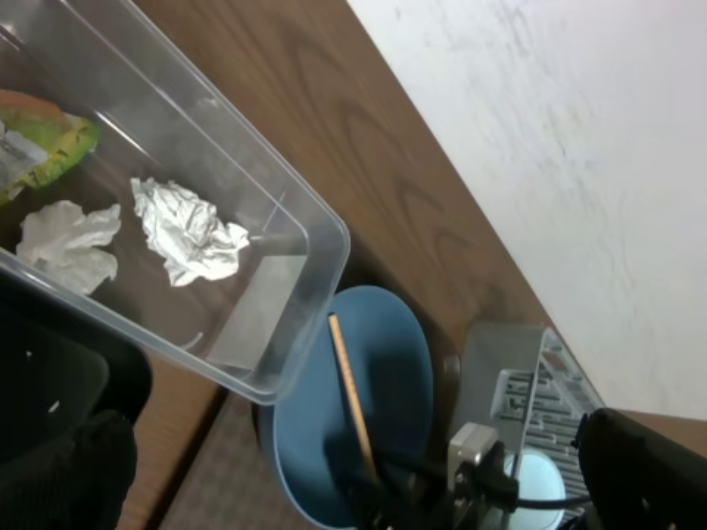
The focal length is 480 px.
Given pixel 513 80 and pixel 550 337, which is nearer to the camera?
pixel 513 80

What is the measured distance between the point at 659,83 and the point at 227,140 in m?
0.413

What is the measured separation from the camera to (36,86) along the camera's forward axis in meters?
0.280

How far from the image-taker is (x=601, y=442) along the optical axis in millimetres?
86

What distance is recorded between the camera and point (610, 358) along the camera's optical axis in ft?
2.994

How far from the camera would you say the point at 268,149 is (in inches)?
11.31

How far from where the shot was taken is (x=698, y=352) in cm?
78.8

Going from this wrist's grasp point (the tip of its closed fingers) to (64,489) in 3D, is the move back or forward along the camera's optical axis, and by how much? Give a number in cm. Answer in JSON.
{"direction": "back", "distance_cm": 1.9}

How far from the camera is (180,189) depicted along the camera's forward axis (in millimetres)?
318

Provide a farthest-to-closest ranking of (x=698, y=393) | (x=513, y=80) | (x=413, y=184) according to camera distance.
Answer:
1. (x=698, y=393)
2. (x=413, y=184)
3. (x=513, y=80)

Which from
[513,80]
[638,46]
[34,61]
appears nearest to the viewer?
[34,61]

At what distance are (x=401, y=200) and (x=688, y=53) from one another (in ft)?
0.978

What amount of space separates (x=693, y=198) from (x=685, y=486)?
1.968ft

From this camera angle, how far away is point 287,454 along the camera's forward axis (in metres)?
0.399

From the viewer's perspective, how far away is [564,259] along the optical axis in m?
0.719

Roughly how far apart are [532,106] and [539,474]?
417 mm

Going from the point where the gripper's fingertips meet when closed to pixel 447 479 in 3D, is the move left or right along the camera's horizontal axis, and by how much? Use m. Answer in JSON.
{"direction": "right", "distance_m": 0.076}

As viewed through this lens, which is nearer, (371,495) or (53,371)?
(53,371)

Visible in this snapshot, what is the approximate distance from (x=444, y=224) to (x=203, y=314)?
1.173ft

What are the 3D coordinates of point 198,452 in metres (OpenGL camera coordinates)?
(-0.113, -0.136, -0.346)

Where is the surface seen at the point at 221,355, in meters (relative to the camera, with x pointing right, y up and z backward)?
(-0.094, -0.064, -0.340)

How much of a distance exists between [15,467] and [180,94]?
24.0 cm

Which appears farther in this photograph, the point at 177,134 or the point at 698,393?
the point at 698,393

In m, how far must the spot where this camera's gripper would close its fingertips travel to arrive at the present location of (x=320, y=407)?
0.351

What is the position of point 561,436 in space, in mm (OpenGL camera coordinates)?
(303, -249, -690)

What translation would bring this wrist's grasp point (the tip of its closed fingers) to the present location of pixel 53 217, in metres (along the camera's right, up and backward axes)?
(-0.163, 0.060, -0.165)

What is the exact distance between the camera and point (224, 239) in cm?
34.2
